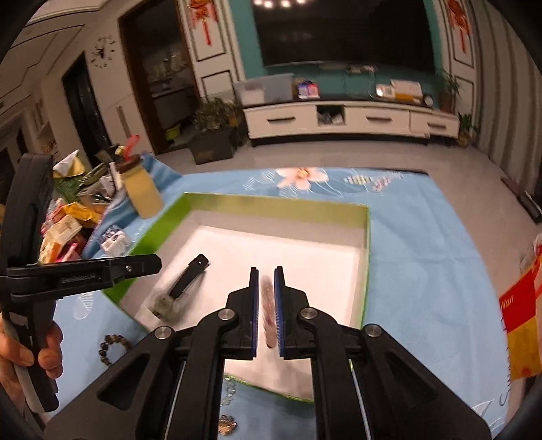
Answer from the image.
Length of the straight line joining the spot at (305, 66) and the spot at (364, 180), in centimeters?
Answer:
Estimated: 171.8cm.
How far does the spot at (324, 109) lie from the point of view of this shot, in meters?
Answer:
I'd say 1.548m.
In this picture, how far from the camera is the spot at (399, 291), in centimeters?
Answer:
It's roughly 20.2cm from the lens.
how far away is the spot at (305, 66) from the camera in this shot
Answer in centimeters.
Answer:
It's roughly 148.9cm from the lens.
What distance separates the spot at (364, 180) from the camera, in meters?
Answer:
It's about 0.387m away.
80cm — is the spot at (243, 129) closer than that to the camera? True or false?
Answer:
False
